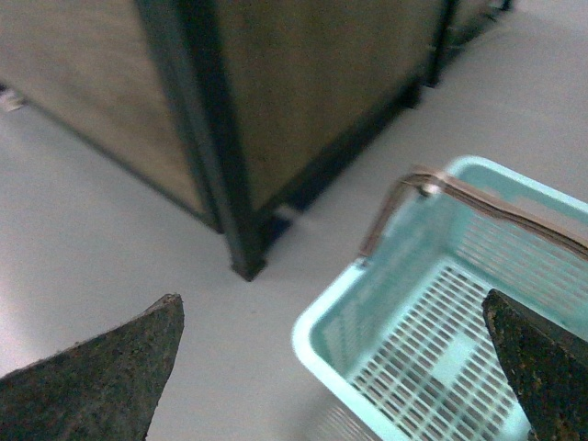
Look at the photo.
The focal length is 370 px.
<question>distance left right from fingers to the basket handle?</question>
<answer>right by 0.178 meters</answer>
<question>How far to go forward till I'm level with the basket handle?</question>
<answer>about 0.132 meters</answer>
